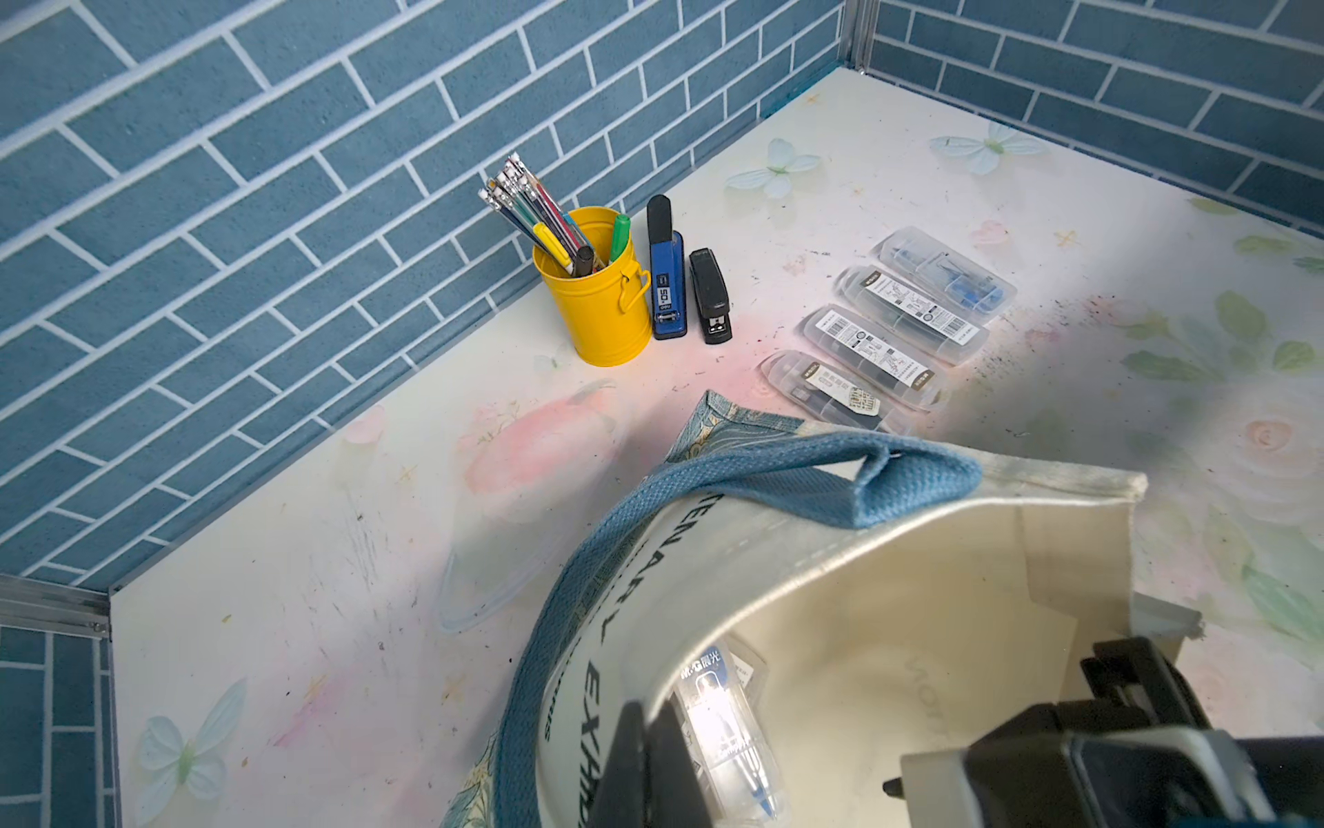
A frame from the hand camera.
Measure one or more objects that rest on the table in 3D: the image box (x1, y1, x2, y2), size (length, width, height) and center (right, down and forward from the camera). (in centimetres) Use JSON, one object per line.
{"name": "blue stapler", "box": [647, 195, 688, 339], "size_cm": [14.7, 3.7, 6.3], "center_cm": [0.5, -14.5, 52.6]}

